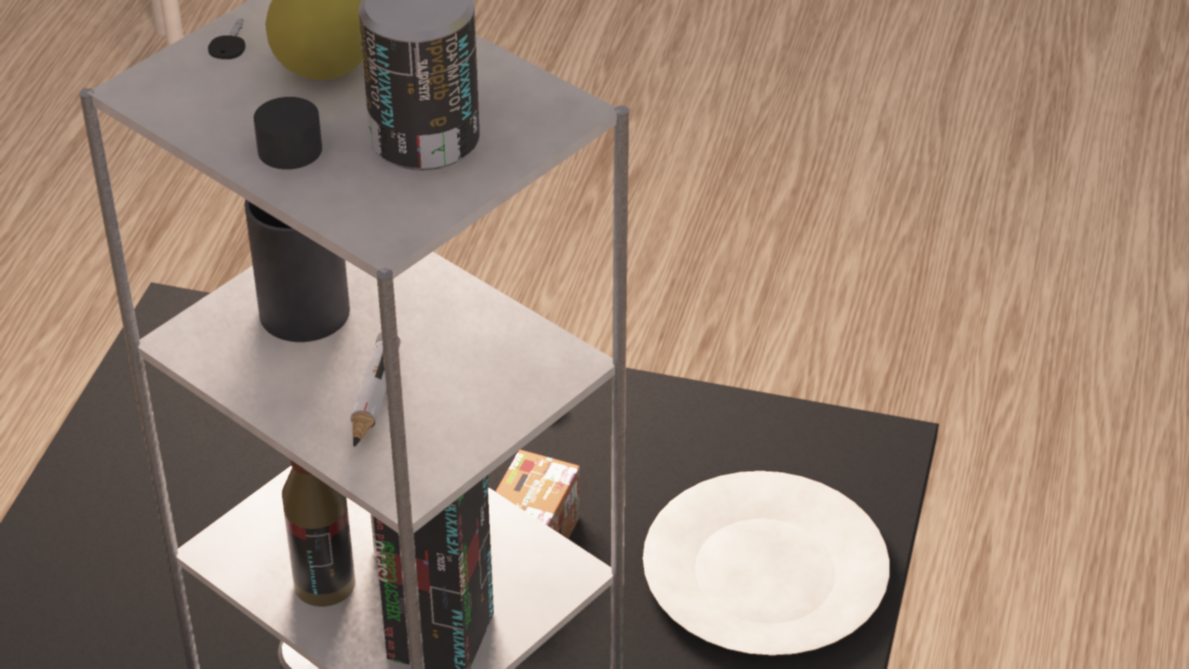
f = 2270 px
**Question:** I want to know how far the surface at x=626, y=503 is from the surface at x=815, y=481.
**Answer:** 0.19 m

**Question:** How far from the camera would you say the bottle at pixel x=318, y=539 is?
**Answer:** 1.79 m

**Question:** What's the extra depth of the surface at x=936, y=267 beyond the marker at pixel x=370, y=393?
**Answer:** 2.00 m

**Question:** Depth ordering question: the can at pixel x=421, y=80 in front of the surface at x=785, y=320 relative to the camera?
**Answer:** yes

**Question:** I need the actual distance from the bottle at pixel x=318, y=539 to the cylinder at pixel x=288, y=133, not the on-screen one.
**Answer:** 0.42 m

